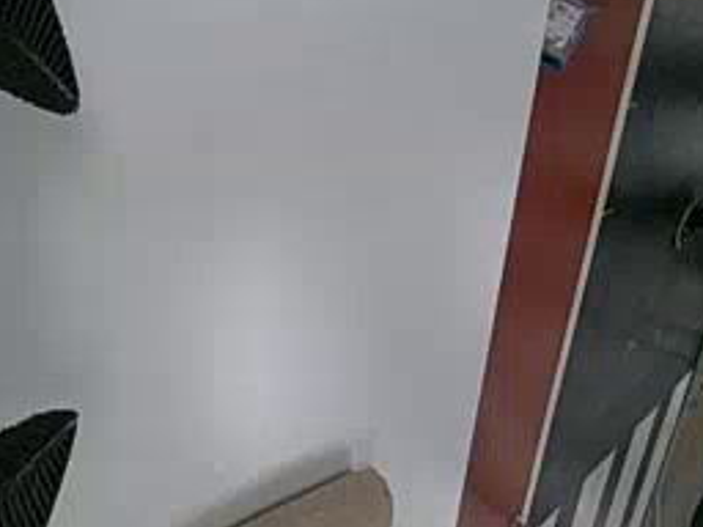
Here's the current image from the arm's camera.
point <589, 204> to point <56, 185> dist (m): 2.847
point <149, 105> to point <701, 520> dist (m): 10.814
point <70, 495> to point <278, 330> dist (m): 0.137
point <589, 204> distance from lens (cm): 279.7
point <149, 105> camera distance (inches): 9.7
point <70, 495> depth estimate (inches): 10.9
